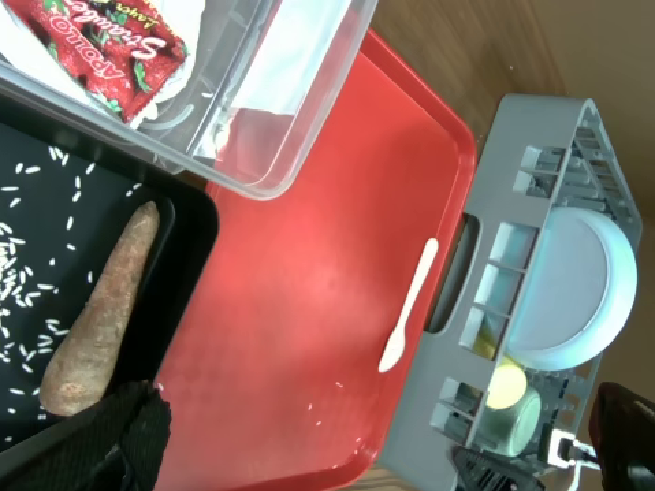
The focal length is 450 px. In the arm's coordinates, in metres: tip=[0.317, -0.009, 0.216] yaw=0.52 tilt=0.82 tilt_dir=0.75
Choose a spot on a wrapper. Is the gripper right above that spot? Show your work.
Wrapper: at (105, 47)
Going straight down, the gripper lands at: (83, 224)
Offset right in the image ≈ 0.016 m
Offset up in the image ≈ 0.091 m
Image right, in the arm's axes = (cos(yaw), sin(yaw)) = (cos(0.52), sin(0.52)) = (0.868, 0.497)
Image up, in the arm's axes = (-sin(yaw), cos(yaw)) = (-0.497, 0.868)
Move = offset right * image right + offset up * image up = 0.016 * (0.868, 0.497) + 0.091 * (-0.497, 0.868) = (-0.031, 0.087) m
Goal = tip + move = (0.317, -0.009) + (-0.031, 0.087) = (0.286, 0.078) m
Length of the move = sqrt((-0.031)^2 + 0.087^2) = 0.092 m
Lined up (within 0.02 m)? 0.092 >= 0.02, so no
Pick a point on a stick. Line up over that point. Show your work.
Stick: at (103, 315)
Going straight down, the gripper lands at: (83, 224)
Offset right in the image ≈ -0.002 m
Offset up in the image ≈ -0.048 m
Image right, in the arm's axes = (cos(yaw), sin(yaw)) = (cos(0.52), sin(0.52)) = (0.868, 0.497)
Image up, in the arm's axes = (-sin(yaw), cos(yaw)) = (-0.497, 0.868)
Move = offset right * image right + offset up * image up = -0.002 * (0.868, 0.497) + (-0.048) * (-0.497, 0.868) = (0.022, -0.043) m
Goal = tip + move = (0.317, -0.009) + (0.022, -0.043) = (0.339, -0.052) m
Length of the move = sqrt(0.022^2 + (-0.043)^2) = 0.048 m
Lined up before the move (within 0.02 m)? 0.048 >= 0.02, so no
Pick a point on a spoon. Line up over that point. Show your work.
Spoon: at (406, 307)
Going straight down, the gripper lands at: (83, 224)
Offset right in the image ≈ 0.289 m
Offset up in the image ≈ -0.142 m
Image right, in the arm's axes = (cos(yaw), sin(yaw)) = (cos(0.52), sin(0.52)) = (0.868, 0.497)
Image up, in the arm's axes = (-sin(yaw), cos(yaw)) = (-0.497, 0.868)
Move = offset right * image right + offset up * image up = 0.289 * (0.868, 0.497) + (-0.142) * (-0.497, 0.868) = (0.321, 0.020) m
Goal = tip + move = (0.317, -0.009) + (0.321, 0.020) = (0.638, 0.011) m
Length of the move = sqrt(0.321^2 + 0.020^2) = 0.322 m
Lined up before the move (within 0.02 m)? 0.322 >= 0.02, so no
